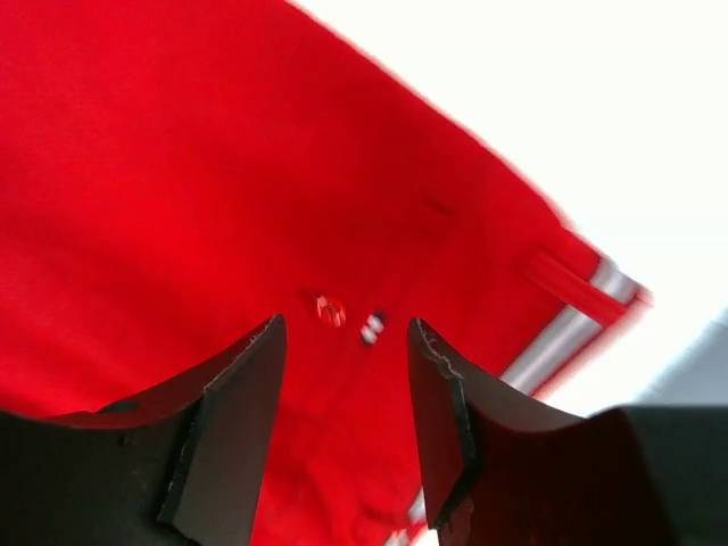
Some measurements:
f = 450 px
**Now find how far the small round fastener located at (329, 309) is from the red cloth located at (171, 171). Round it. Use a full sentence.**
The small round fastener located at (329, 309) lies at a distance from the red cloth located at (171, 171) of about 4 inches.

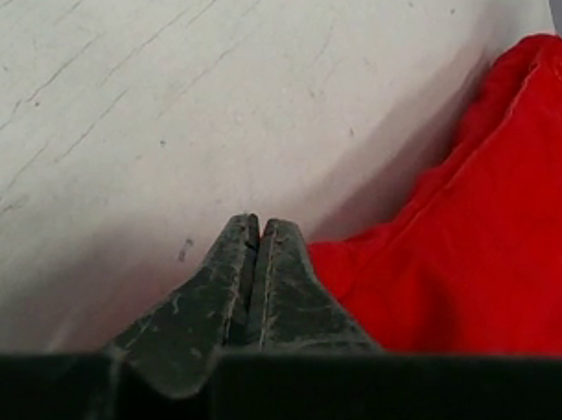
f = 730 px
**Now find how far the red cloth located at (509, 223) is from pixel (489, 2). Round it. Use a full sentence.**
The red cloth located at (509, 223) lies at a distance from pixel (489, 2) of about 7 inches.

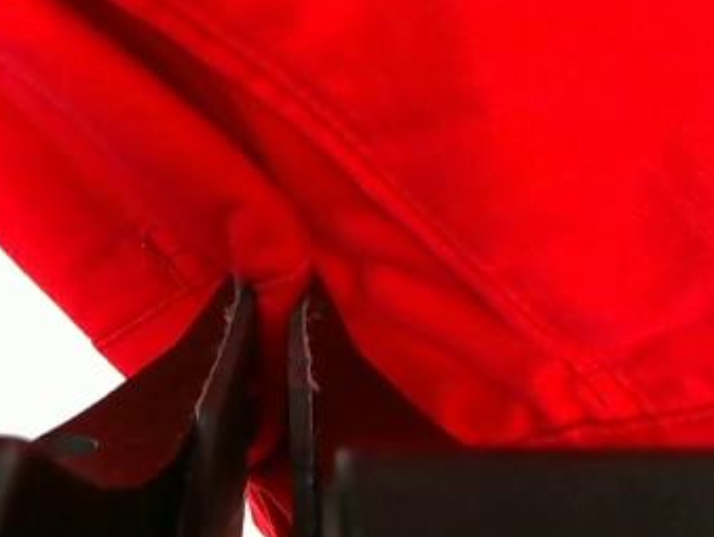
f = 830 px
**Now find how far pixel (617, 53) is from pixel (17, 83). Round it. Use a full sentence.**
Pixel (617, 53) lies at a distance from pixel (17, 83) of about 4 inches.

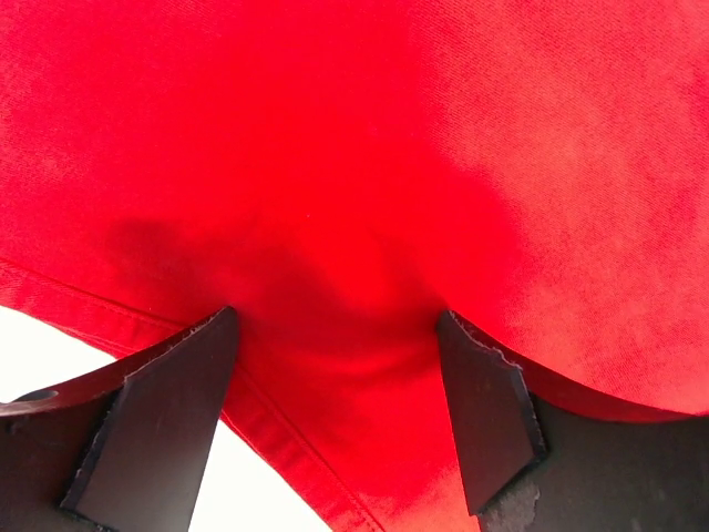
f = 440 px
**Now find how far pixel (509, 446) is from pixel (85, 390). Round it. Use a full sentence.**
Pixel (509, 446) lies at a distance from pixel (85, 390) of about 3 inches.

